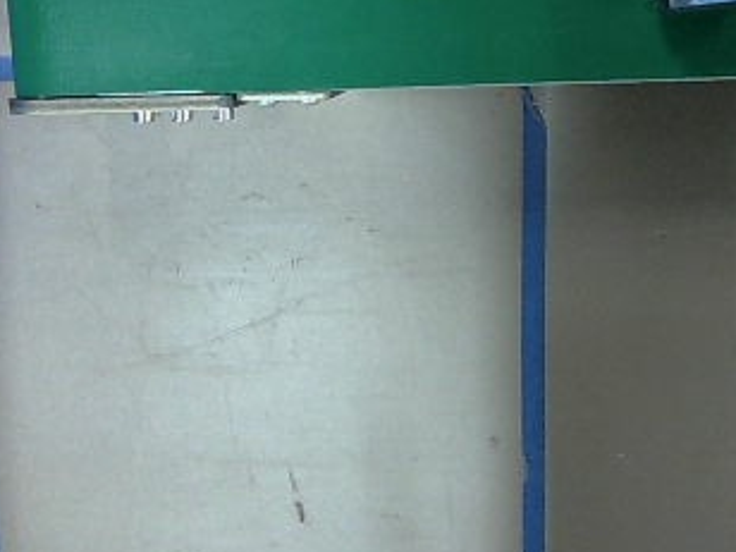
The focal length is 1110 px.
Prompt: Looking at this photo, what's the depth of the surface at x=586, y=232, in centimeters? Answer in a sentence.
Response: From the lens, the surface at x=586, y=232 is about 45.7 cm away.

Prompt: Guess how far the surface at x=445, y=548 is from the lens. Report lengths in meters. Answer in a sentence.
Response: In camera coordinates, the surface at x=445, y=548 has a depth of 0.494 m.

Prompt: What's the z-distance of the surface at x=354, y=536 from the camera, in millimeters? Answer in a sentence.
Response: The depth of the surface at x=354, y=536 is 496 mm.

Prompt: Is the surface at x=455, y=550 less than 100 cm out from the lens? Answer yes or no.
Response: yes

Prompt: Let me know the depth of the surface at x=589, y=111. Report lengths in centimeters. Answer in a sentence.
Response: In camera coordinates, the surface at x=589, y=111 has a depth of 44.5 cm.

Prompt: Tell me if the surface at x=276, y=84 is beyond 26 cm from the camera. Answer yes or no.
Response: yes

